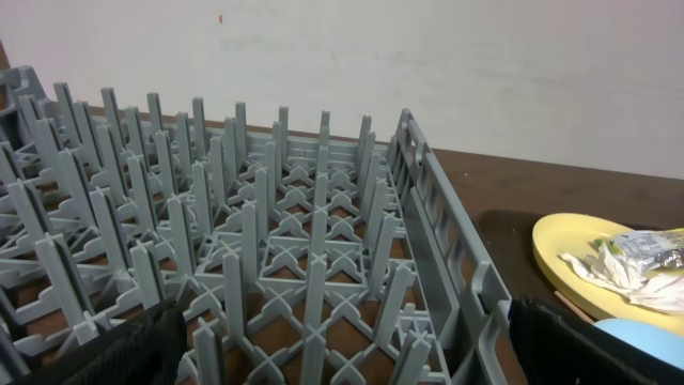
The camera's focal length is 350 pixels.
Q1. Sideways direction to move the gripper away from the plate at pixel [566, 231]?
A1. left

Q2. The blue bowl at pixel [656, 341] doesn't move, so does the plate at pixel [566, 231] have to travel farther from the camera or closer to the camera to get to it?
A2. closer

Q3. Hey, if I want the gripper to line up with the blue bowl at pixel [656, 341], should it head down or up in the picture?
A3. down

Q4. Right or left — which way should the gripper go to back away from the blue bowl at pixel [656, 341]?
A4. left

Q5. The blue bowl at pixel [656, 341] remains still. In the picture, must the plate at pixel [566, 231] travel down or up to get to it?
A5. down

